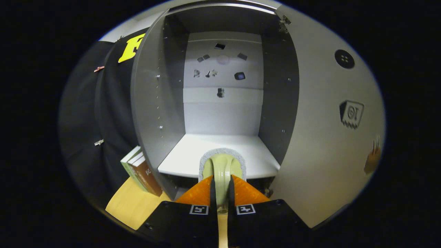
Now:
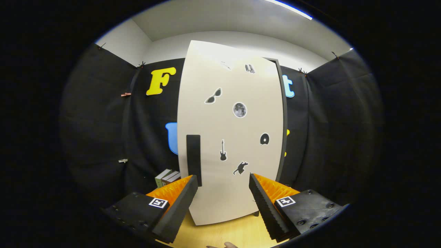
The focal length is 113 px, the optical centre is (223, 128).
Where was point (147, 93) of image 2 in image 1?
[119, 60]
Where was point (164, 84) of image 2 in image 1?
[137, 47]
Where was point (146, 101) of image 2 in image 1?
[118, 69]
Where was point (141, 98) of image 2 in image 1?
[113, 67]
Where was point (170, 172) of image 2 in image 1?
[139, 151]
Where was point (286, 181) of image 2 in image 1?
hidden
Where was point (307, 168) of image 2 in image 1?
hidden
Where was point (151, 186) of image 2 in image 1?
hidden
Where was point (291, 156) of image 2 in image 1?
hidden
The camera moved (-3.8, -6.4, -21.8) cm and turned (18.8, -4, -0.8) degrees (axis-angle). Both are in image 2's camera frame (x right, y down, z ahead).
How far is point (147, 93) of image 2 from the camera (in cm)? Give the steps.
Same point in image 1: (119, 60)
Lens distortion: too large to triangulate
Depth by eye ≈ 77.5 cm
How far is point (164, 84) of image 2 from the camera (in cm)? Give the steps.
Same point in image 1: (137, 47)
Lens distortion: too large to triangulate
Depth by eye ≈ 78.2 cm
